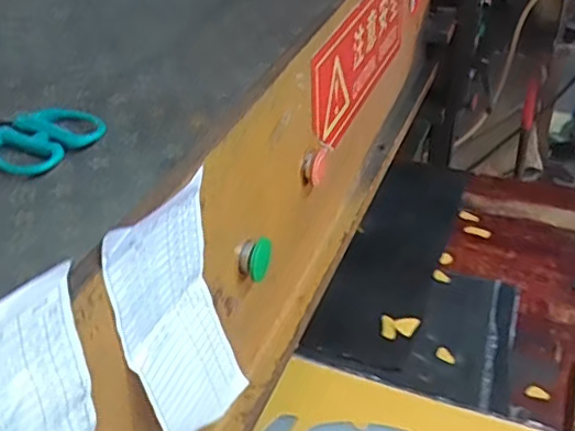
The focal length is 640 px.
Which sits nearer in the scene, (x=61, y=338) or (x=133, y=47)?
(x=61, y=338)

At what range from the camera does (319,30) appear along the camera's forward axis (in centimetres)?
60.7

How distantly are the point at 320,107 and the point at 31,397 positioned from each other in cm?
42.9

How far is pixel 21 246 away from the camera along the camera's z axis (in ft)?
1.318

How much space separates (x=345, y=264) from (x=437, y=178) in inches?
11.93

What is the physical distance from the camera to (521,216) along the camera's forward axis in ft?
3.064

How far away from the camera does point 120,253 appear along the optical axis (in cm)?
36.4

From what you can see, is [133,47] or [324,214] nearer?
[133,47]

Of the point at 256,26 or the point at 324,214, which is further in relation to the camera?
the point at 324,214

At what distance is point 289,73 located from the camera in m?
0.565

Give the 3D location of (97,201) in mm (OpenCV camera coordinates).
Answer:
(-135, -10, 449)

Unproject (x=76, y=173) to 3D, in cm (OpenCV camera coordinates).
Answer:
(-15.8, -3.2, 47.2)

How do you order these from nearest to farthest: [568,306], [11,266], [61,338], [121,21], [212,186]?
[61,338], [11,266], [212,186], [121,21], [568,306]

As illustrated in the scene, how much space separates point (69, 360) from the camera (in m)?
0.340

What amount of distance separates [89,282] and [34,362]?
0.055m

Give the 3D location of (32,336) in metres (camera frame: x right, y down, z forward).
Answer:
(-0.127, 0.060, 0.314)

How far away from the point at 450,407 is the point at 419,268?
0.781 feet

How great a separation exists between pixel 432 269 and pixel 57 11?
575mm

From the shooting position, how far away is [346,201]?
79.5 centimetres

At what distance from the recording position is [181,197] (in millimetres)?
408

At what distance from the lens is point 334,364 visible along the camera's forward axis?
27.92 inches

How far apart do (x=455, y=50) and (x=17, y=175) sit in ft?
3.051

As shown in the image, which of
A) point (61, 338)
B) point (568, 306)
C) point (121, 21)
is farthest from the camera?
point (568, 306)
